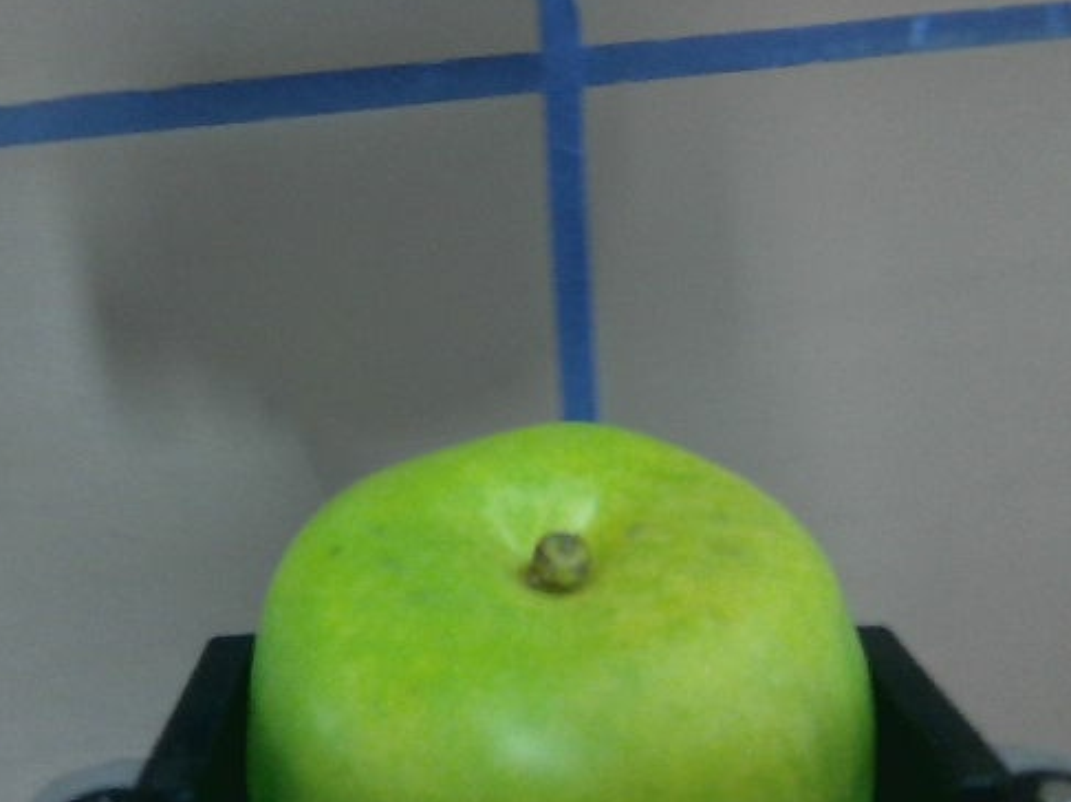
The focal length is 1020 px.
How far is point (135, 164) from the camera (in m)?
0.231
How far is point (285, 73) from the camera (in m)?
0.236
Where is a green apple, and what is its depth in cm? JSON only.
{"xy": [558, 620], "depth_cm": 13.1}
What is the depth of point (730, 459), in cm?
26.8
